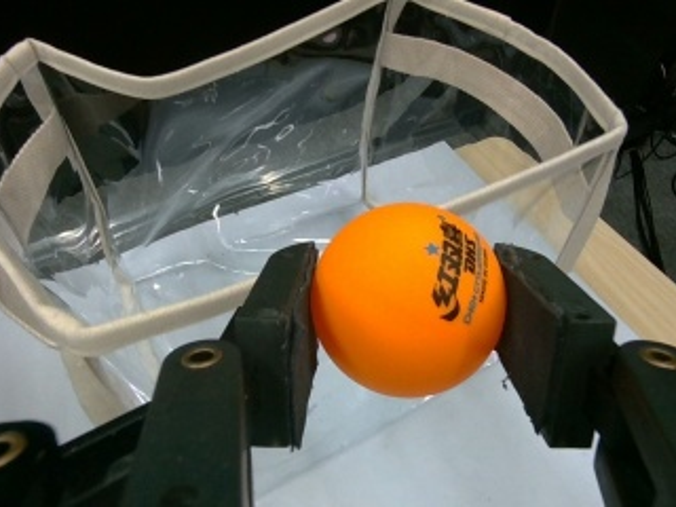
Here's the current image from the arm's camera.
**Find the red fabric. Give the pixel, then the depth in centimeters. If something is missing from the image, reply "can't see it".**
can't see it

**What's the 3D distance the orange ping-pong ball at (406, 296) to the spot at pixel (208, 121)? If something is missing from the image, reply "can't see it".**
24.2 centimetres

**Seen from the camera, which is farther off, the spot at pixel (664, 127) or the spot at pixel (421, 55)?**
The spot at pixel (664, 127)

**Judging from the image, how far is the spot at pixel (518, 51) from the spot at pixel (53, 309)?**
26.8 centimetres

